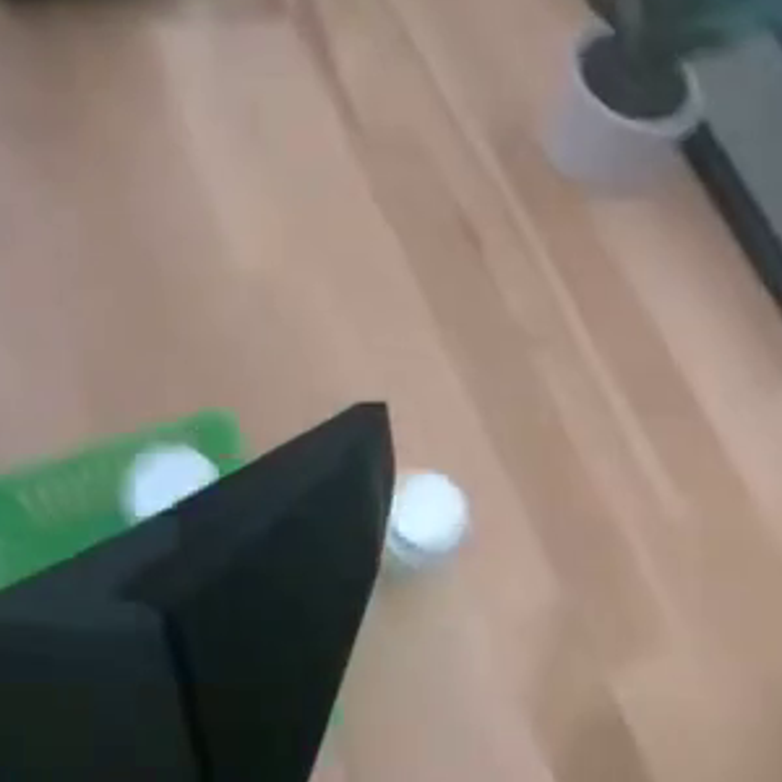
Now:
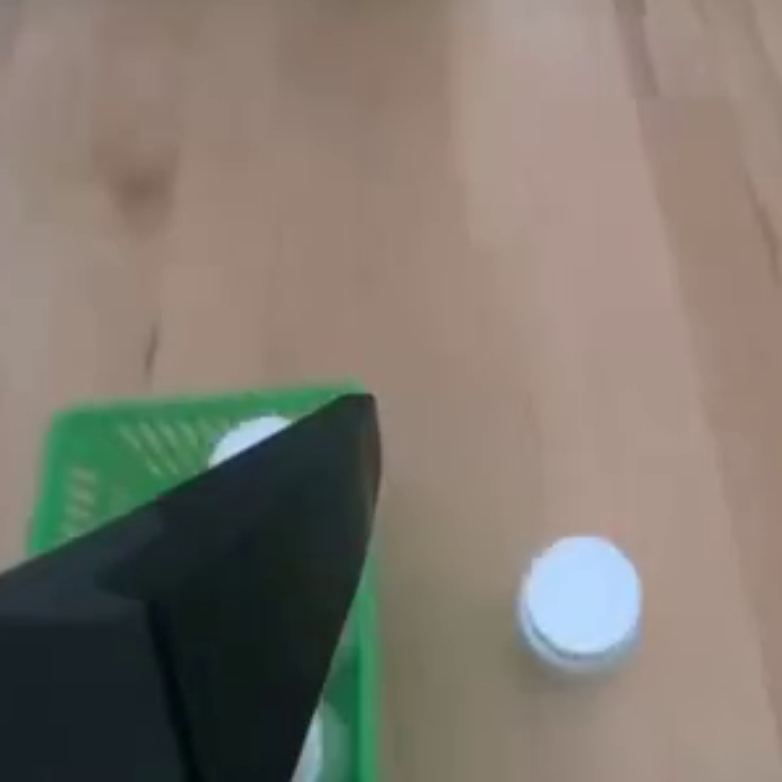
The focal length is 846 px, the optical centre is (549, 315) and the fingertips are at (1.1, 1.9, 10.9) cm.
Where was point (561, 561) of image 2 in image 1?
[414, 493]
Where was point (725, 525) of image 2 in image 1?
[493, 447]
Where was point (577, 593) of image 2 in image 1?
[429, 513]
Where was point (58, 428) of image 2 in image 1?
out of view
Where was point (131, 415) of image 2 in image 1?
[33, 479]
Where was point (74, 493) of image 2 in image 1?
out of view
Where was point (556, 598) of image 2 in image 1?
[415, 519]
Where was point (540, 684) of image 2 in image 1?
[395, 583]
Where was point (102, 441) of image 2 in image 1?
[5, 507]
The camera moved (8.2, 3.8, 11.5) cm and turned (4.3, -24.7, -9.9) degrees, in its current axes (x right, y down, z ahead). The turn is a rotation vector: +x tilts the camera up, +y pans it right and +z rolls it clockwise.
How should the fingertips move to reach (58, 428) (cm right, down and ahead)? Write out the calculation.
In image 1: out of view, so can't triangulate
Depth ≈ 28.7 cm
Right of the camera ≈ -16.8 cm
Down from the camera ≈ 3.9 cm
From the fingertips = (right, down, depth) - fingertips = (-16.8, 3.9, 28.7) - (1.1, 1.9, 10.9) = (-17.9, 2.0, 17.8) cm
Between the fingers? no
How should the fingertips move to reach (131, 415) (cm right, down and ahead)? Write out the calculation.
In image 1: (33, 479)
Lens distortion: small
With the camera's turn undone = (33, 479) rotated by (-4.3, 24.7, 9.9) degrees = (423, 467)
Disparity in x = 423 - 131 = 292 px
Pixels from centre = 423 - 549 = -126 px
Depth = (focal length × move right - pixels from centre × move ahead) / disparity = (846 × 8.2 - (-126) × 11.5) / 292 = (6937.2 - (-1449)) / 292 = 8386.2 / 292 = 28.7 cm
Right of the camera = (x - centre x) × depth / focal length = (131 - 549) × 28.7 / 846 = -14.2 cm
Down from the camera = (y - centre y) × depth / focal length = (415 - 315) × 28.7 / 846 = 3.4 cm
From the fingertips = (right, down, depth) - fingertips = (-14.2, 3.4, 28.7) - (1.1, 1.9, 10.9) = (-15.3, 1.5, 17.8) cm
Between the fingers? no
